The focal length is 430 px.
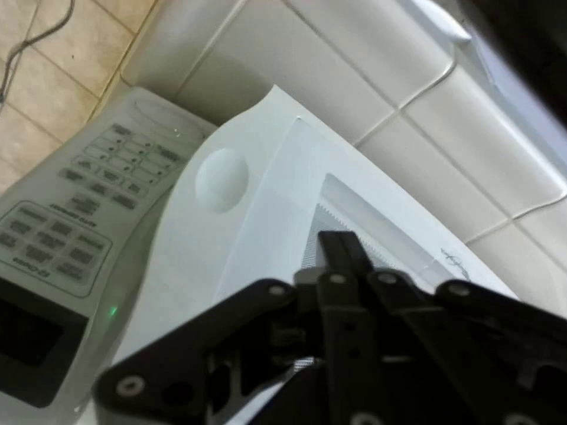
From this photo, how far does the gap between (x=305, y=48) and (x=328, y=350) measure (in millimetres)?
311

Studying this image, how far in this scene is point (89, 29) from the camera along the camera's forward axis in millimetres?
1387

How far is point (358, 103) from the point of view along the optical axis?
1.228 ft

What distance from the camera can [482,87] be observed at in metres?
0.352

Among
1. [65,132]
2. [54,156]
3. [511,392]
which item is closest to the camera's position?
[511,392]

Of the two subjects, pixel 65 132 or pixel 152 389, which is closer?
pixel 152 389

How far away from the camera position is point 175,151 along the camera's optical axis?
1.133ft

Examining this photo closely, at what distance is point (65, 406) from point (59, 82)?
1.622 m

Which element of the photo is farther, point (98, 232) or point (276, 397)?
point (98, 232)

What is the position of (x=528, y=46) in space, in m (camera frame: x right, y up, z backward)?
(0.620, 0.422, -1.143)

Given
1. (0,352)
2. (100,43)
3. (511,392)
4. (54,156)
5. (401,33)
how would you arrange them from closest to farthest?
(511,392), (0,352), (54,156), (401,33), (100,43)

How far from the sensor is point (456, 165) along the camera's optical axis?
39.0 centimetres

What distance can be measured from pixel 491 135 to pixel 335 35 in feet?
0.496

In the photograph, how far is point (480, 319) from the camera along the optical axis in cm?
11.4

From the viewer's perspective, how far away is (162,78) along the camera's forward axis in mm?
393

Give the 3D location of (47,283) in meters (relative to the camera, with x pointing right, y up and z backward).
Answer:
(-0.127, -0.038, -0.226)

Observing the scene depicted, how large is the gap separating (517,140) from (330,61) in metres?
0.165

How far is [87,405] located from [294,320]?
59 millimetres

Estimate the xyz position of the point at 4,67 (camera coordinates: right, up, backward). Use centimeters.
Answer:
(-103.0, 53.6, -154.2)

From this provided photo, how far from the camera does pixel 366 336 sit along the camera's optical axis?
0.095m

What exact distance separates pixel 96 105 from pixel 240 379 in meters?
1.662

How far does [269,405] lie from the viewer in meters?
0.084
